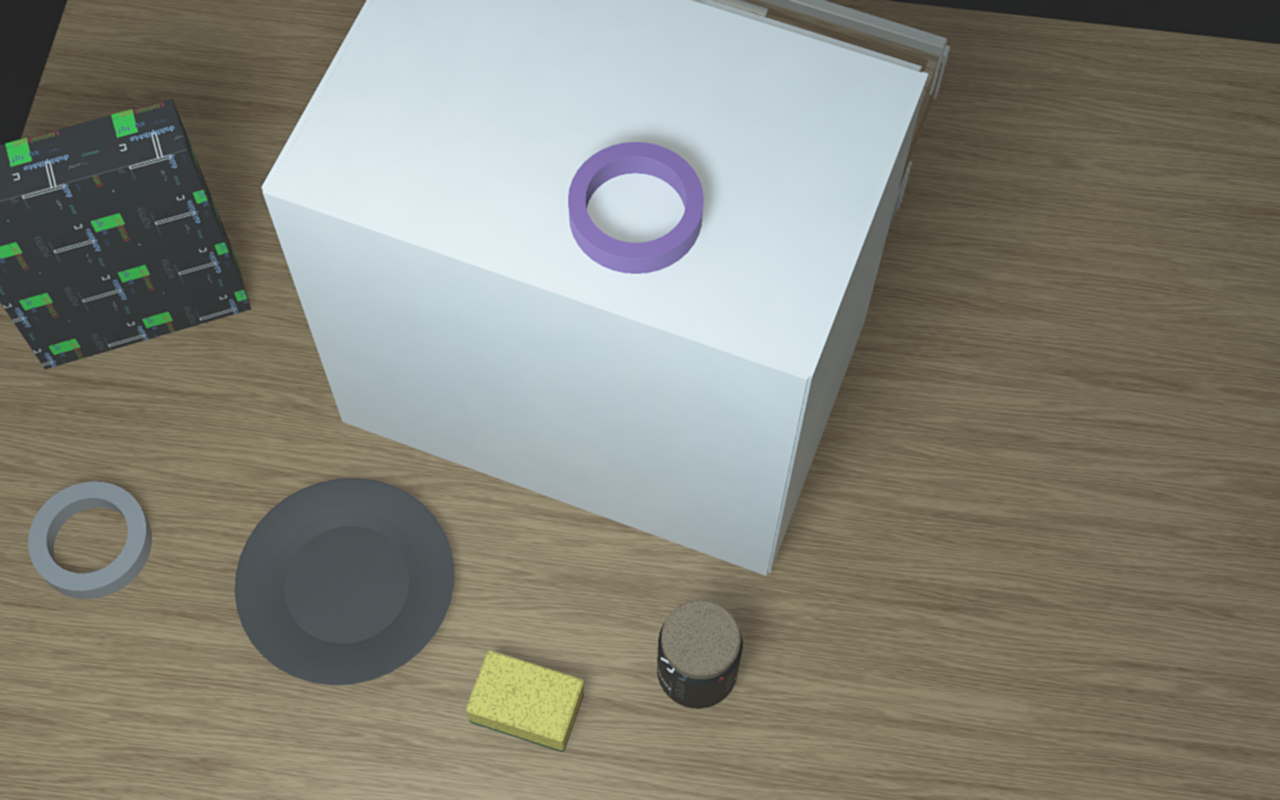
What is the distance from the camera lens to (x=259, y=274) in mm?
1813

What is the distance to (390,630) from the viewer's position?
64.76 inches

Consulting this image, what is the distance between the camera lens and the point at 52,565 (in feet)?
5.418

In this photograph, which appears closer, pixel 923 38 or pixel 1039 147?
pixel 923 38

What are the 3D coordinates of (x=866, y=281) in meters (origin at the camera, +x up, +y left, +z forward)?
(0.105, -0.201, 1.572)

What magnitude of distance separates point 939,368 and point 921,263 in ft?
0.397

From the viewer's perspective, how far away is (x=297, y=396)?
1754mm

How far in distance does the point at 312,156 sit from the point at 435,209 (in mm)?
109

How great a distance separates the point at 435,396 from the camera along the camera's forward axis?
5.230 ft

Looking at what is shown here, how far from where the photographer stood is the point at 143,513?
1.676 m

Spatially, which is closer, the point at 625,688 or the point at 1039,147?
the point at 625,688

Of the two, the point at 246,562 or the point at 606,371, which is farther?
the point at 246,562

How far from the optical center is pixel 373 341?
1.537 m

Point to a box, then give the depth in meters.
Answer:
(111, 236), 1.606 meters

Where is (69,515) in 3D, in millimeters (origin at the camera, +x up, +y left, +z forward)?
(-110, 545, 1694)

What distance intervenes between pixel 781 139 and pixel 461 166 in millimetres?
250

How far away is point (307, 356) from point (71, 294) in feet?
0.772

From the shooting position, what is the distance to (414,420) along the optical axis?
1.666 meters
